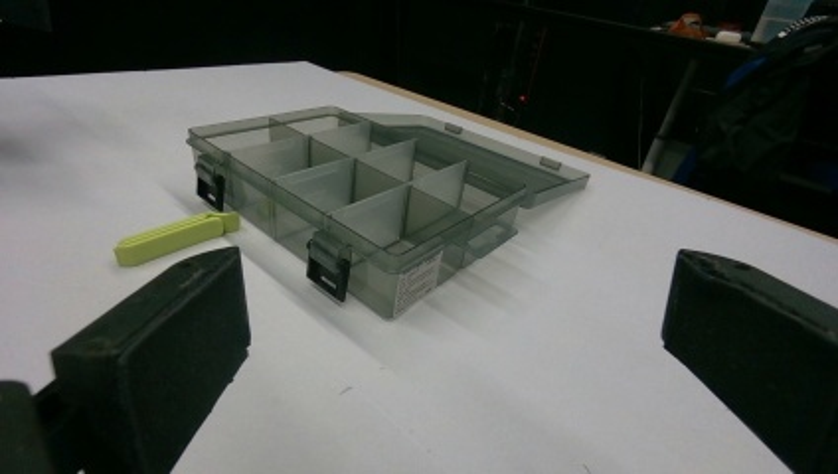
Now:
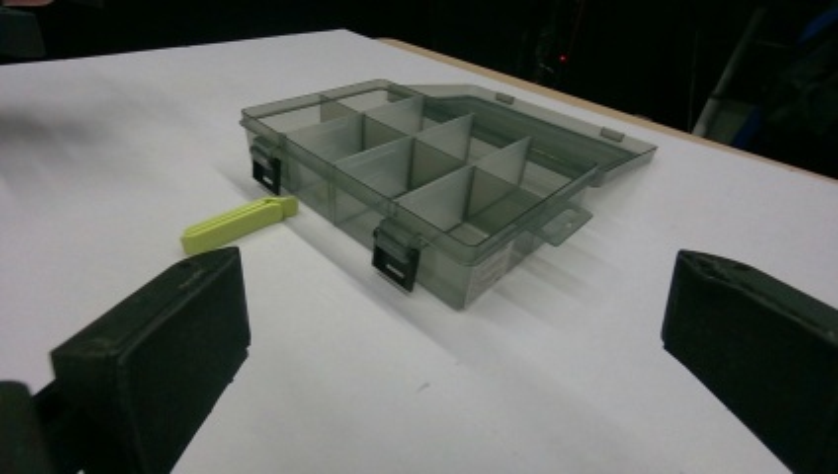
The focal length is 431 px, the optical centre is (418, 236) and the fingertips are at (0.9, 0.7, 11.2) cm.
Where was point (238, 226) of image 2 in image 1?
[177, 239]
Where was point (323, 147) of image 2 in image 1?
[268, 166]
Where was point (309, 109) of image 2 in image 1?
[258, 131]
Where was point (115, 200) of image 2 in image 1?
[48, 214]
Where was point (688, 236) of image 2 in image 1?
[612, 254]
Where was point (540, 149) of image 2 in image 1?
[477, 173]
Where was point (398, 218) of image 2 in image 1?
[331, 230]
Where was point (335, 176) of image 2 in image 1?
[274, 192]
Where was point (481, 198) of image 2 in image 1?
[418, 217]
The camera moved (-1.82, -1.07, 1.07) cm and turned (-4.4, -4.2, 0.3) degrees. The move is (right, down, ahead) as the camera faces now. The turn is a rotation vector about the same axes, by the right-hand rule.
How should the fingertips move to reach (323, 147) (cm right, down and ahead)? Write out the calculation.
Match in image 1: (268, 166)
Lens distortion: small
Without the rotation = (268, 166) rotated by (4.4, 4.2, -0.3) degrees = (300, 134)
Shift in x = 300 - 323 = -23 px
Pixels from centre = 300 - 418 = -118 px
Depth = (focal length · move right - pixels from centre · move ahead) / shift = (431 · (-1.82) - (-118) · 1.07) / (-23) = (-784.42 - (-126.26)) / (-23) = -658.16 / (-23) = 28.6 cm
Right of the camera = (x - centre x) · depth / focal length = (323 - 418) · 28.6 / 431 = -6.3 cm
Down from the camera = (y - centre y) · depth / focal length = (147 - 236) · 28.6 / 431 = -5.9 cm
Offset = (right, down, depth) - fingertips = (-6.3, -5.9, 28.6) - (0.9, 0.7, 11.2) = (-7.2, -6.6, 17.4) cm
Is that point where the fingertips would close? no
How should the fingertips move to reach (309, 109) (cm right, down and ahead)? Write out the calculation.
Match in image 1: (258, 131)
Lens distortion: small
Without the rotation = (258, 131) rotated by (4.4, 4.2, -0.3) degrees = (289, 99)
Shift in x = 289 - 309 = -20 px
Pixels from centre = 289 - 418 = -129 px
Depth = (focal length · move right - pixels from centre · move ahead) / shift = (431 · (-1.82) - (-129) · 1.07) / (-20) = (-784.42 - (-138.03)) / (-20) = -646.39 / (-20) = 32.3 cm
Right of the camera = (x - centre x) · depth / focal length = (309 - 418) · 32.3 / 431 = -8.2 cm
Down from the camera = (y - centre y) · depth / focal length = (109 - 236) · 32.3 / 431 = -9.5 cm
Offset = (right, down, depth) - fingertips = (-8.2, -9.5, 32.3) - (0.9, 0.7, 11.2) = (-9.1, -10.2, 21.1) cm
Is that point where the fingertips would close? no
